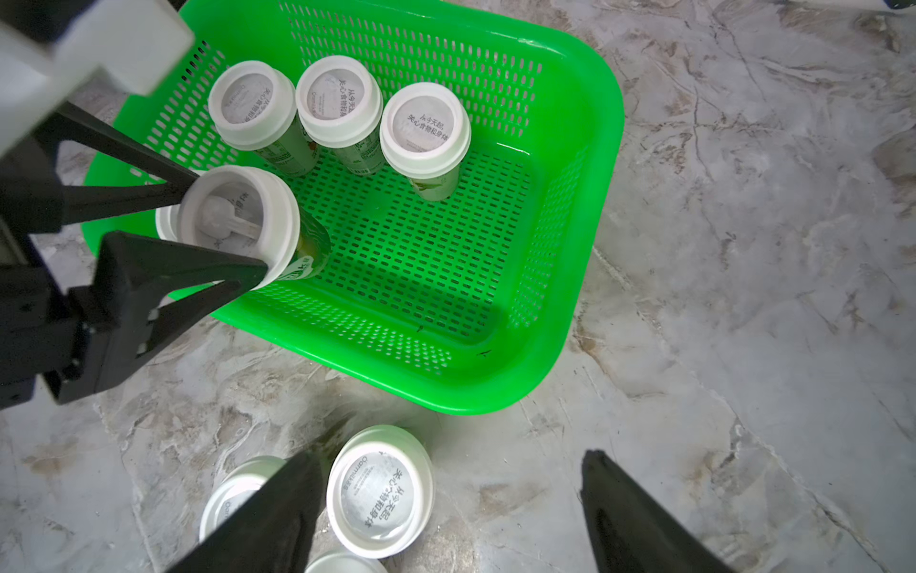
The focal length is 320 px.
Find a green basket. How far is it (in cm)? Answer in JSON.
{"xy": [437, 307], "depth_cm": 29.9}
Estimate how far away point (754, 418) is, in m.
0.264
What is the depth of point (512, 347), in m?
0.229
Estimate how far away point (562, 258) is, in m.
0.208
